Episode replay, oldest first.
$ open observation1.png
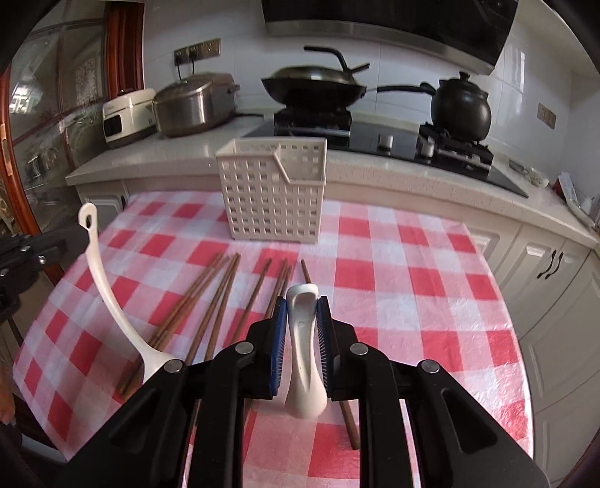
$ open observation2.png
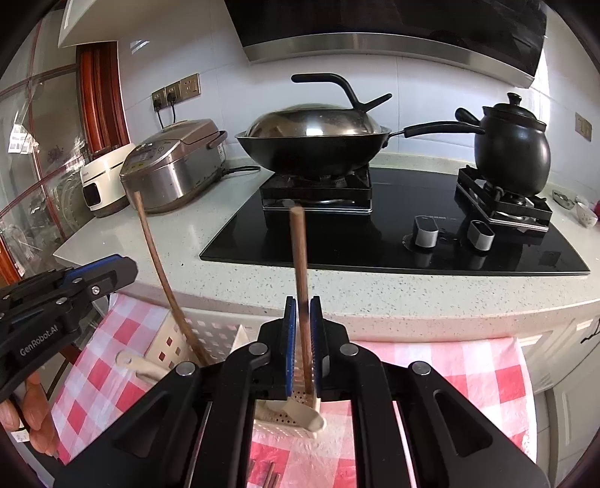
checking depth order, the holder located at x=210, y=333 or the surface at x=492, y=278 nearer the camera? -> The holder located at x=210, y=333.
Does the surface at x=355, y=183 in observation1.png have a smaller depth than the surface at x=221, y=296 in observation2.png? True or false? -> False.
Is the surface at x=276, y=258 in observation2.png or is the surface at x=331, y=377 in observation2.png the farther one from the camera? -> The surface at x=276, y=258 in observation2.png.
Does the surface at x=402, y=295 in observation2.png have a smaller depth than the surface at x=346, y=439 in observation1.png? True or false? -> False.
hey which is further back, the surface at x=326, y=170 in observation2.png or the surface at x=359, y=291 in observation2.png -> The surface at x=326, y=170 in observation2.png.
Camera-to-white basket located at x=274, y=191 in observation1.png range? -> About 30.7 cm.
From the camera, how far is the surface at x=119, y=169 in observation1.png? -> About 46.7 cm.
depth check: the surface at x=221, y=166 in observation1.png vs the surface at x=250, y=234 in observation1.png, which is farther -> The surface at x=250, y=234 in observation1.png.
